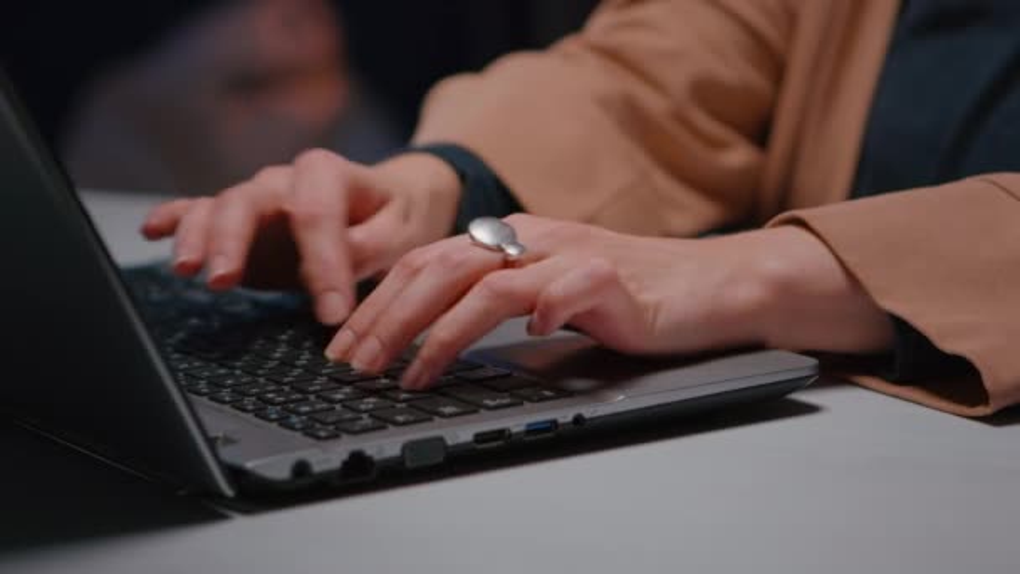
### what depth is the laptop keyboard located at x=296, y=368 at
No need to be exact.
0.79 metres

